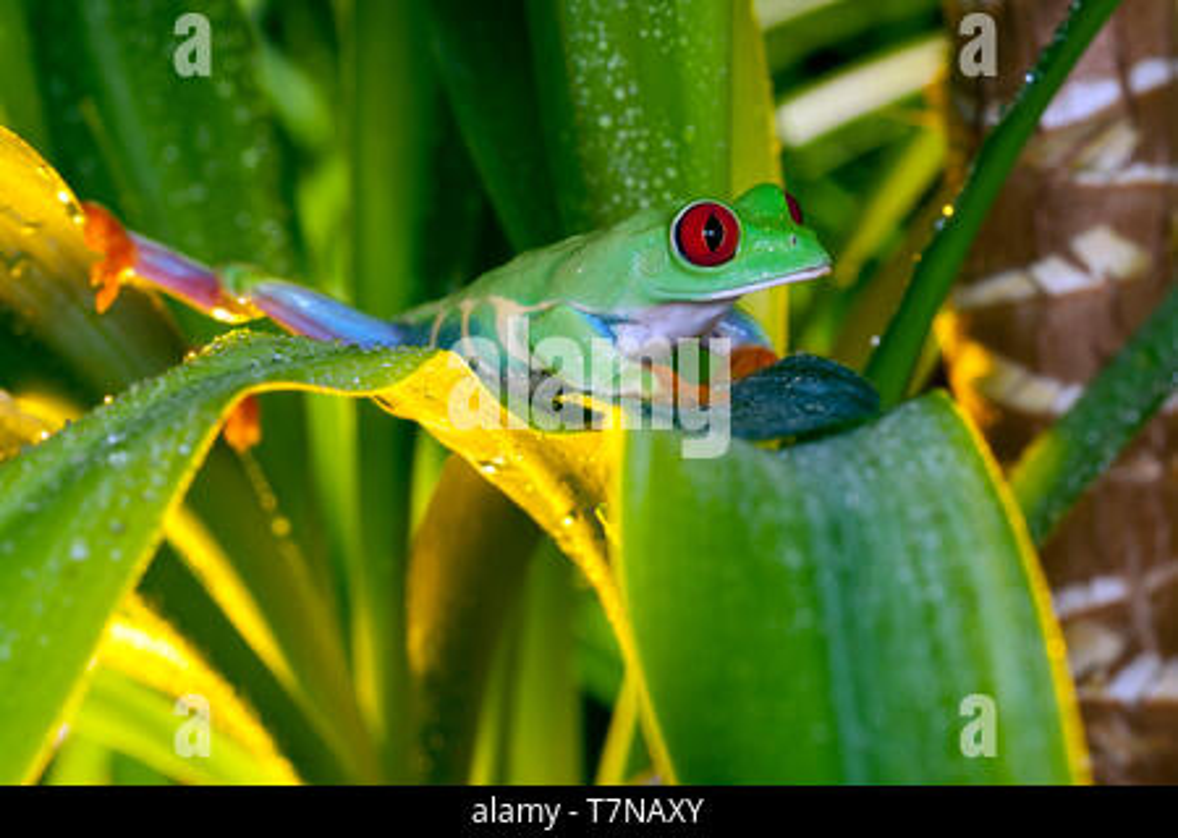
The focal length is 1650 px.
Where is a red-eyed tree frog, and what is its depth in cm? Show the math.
Pixel: (532, 289)
Endpoints: (103, 305), (825, 273)
Size in the image = √((825 − 103)² + (305 − 273)²) = 723 px
Physical size ≈ 7.6 cm
Distance = focal length × physical size / size in the image = 1650 × 7.6 / 723 = 17.3 cm
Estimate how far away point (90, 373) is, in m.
0.164
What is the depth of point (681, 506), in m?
0.115
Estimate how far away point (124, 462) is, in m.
0.115
